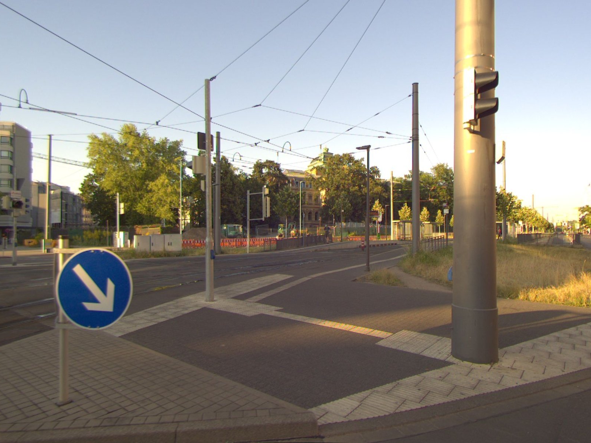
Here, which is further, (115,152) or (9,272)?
(115,152)

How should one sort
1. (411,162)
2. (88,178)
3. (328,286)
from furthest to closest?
(88,178), (411,162), (328,286)

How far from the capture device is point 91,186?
70.7m

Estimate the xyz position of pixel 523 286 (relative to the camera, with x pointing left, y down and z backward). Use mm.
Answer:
(-5471, 1508, -8556)

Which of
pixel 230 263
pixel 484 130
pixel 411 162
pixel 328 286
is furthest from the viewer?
pixel 411 162

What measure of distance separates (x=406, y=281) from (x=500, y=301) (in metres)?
3.26

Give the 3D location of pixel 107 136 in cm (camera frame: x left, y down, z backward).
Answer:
(3667, -1598, -7226)

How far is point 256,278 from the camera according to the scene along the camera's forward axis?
34.3 ft

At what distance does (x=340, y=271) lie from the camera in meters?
12.2

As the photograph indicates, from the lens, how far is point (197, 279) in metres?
10.7

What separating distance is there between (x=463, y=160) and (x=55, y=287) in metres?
9.69

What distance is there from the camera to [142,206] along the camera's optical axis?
66.9 metres

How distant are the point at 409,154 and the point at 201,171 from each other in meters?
12.3

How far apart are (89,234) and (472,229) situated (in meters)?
53.6

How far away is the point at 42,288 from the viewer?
9.18m

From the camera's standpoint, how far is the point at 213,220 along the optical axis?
1009 inches

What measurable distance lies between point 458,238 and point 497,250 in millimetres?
21427

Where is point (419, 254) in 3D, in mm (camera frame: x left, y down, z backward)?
(-5550, 1445, -16165)

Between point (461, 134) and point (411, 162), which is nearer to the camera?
point (461, 134)

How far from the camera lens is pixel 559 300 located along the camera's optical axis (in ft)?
24.3

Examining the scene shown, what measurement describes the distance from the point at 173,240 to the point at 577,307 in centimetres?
2175

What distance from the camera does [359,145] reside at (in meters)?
14.1

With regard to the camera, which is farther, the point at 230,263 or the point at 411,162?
the point at 411,162
